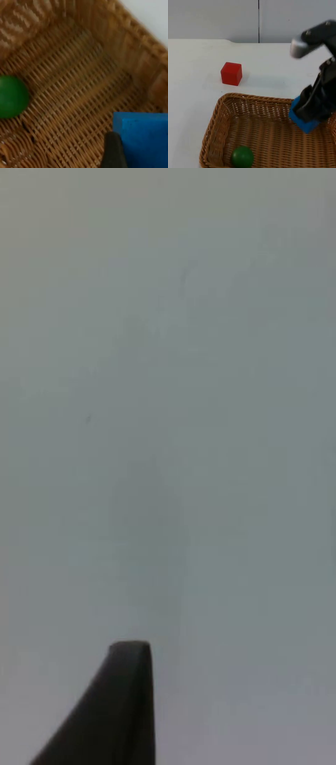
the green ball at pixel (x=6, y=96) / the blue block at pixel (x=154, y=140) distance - 6.1 inches.
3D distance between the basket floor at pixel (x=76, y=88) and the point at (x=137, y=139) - 5.5 inches.
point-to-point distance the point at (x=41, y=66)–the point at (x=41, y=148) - 3.7 inches.
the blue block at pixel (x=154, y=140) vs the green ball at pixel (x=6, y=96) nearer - The blue block.
